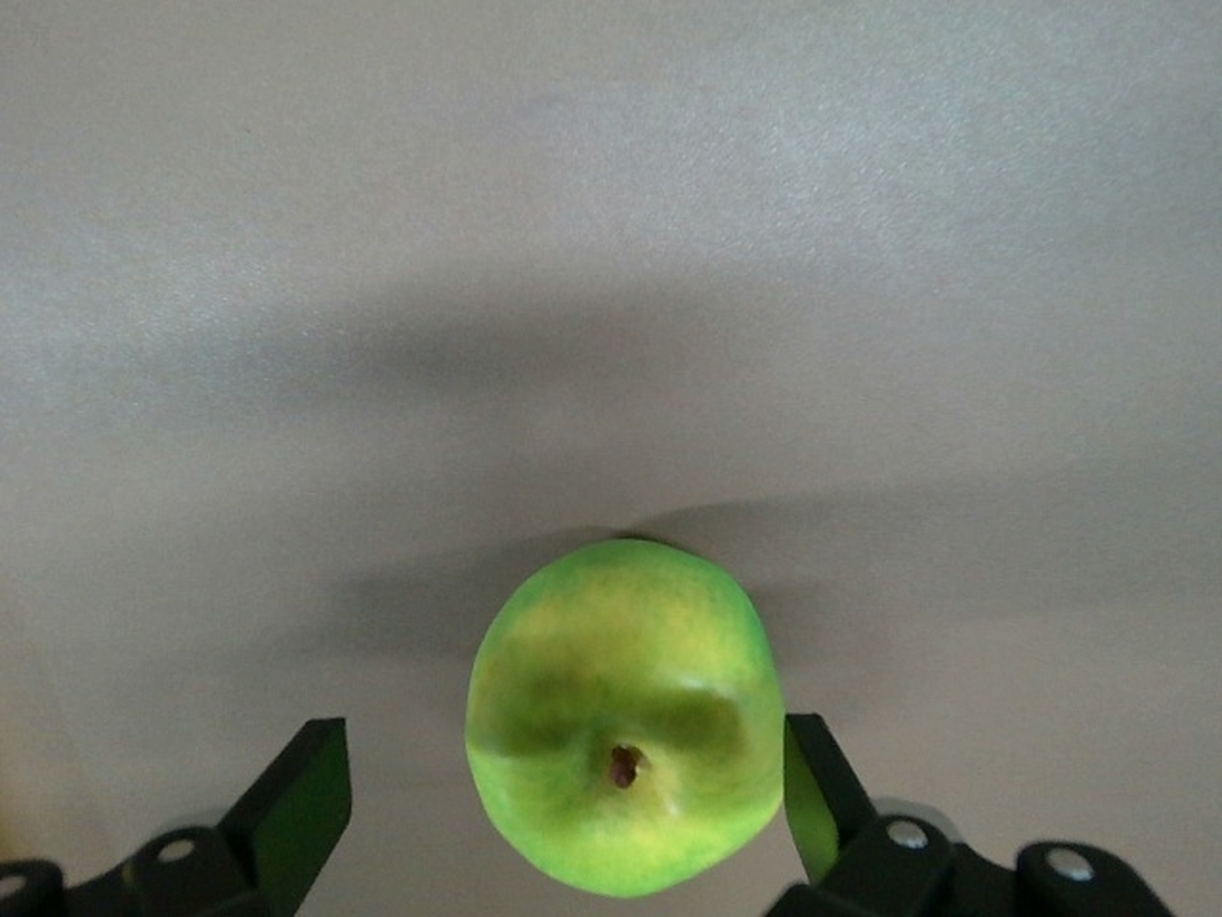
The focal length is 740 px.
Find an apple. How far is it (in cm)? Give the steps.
Location: (625, 705)
Edges: (470, 762), (775, 674)
Size in the image = sqrt((775 - 470)^2 + (762 - 674)^2) = 317 px
True size ≈ 7.2 cm
Distance = focal length * true size / size in the image = 740 * 7.2 / 317 = 16.8 cm
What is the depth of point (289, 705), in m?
0.242
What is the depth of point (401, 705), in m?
0.239
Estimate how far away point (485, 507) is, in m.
0.217
